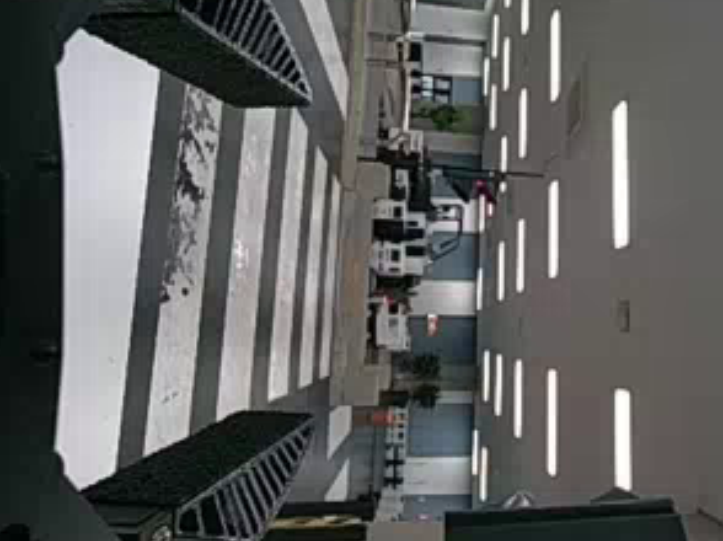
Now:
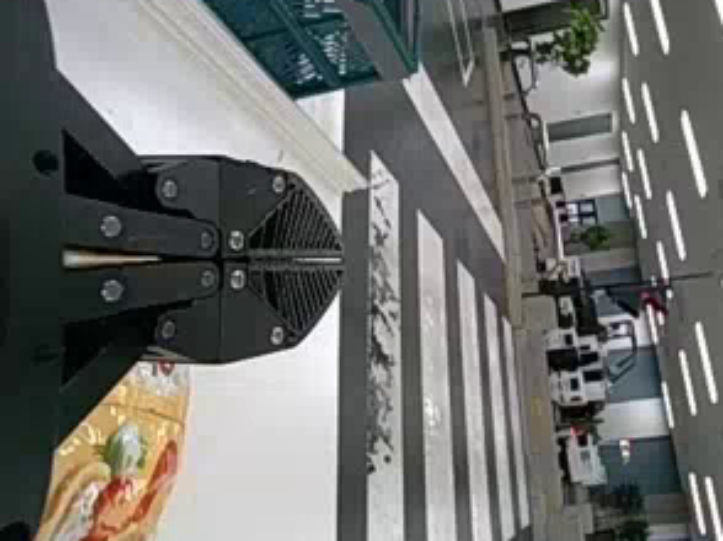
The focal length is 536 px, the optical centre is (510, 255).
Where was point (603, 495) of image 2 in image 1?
[404, 361]
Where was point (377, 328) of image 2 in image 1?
[188, 155]
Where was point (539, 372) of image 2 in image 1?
[362, 238]
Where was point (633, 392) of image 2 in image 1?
[450, 273]
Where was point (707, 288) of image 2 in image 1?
[536, 189]
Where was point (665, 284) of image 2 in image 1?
[501, 176]
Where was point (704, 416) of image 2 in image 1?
[508, 303]
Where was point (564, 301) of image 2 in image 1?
[400, 173]
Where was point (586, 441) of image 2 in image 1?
[397, 310]
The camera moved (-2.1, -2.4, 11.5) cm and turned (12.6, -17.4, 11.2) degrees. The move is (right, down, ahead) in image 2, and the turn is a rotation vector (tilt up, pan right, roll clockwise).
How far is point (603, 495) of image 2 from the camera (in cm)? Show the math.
In image 1: (404, 361)
Lens distortion: small
Corrected for the turn = (404, 361) rotated by (-12.6, 17.4, -11.2) degrees = (603, 494)
Disparity in y = 494 − 495 = -1 px, too small to triangulate
Depth by eye ≈ 1301.1 cm
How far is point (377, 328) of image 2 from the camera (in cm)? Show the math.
In image 1: (188, 155)
Lens distortion: small
Corrected for the turn = (188, 155) rotated by (-12.6, 17.4, -11.2) degrees = (381, 320)
Disparity in y = 320 − 328 = -8 px, too small to triangulate
Depth by eye ≈ 262.5 cm
